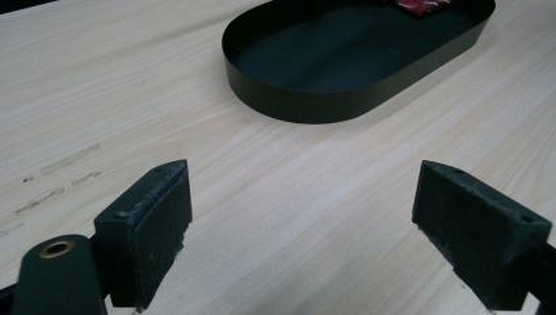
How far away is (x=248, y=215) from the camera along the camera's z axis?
0.173m

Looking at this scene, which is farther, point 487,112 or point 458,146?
point 487,112

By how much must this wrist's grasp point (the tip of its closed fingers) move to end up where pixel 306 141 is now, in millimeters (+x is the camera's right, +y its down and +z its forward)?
(11, -20, 97)

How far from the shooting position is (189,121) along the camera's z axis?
226 mm

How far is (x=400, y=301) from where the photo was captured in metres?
0.141

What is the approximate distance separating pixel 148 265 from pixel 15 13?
45.8cm

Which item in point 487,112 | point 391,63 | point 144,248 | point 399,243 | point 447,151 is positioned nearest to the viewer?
point 144,248

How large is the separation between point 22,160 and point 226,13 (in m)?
0.255

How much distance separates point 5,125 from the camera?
0.228m

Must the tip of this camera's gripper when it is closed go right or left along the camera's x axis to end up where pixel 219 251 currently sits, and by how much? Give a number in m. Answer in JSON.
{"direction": "left", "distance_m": 0.042}

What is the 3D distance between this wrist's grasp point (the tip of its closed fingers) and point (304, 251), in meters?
0.064

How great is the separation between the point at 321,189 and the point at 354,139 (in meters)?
0.051

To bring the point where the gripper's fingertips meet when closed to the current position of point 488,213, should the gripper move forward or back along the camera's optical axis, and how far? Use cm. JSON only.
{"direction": "back", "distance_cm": 4.5}

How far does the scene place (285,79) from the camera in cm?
25.3

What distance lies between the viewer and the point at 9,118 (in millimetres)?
233

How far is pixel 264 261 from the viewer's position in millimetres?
155

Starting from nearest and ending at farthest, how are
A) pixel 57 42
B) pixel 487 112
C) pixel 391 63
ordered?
1. pixel 487 112
2. pixel 391 63
3. pixel 57 42

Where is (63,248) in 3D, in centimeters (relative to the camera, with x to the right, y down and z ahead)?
(-4.7, 2.0, 6.2)

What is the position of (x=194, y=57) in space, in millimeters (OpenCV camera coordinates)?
(-84, -101, 285)

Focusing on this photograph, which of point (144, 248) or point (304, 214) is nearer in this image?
point (144, 248)

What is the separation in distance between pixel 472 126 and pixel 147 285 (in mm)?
239

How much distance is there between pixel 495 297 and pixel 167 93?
0.251 meters

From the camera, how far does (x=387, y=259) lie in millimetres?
155

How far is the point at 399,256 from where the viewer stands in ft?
0.510

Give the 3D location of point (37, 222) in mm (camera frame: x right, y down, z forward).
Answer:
(-147, 40, 173)

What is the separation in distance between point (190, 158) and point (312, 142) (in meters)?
0.088

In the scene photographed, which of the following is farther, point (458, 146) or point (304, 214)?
point (458, 146)
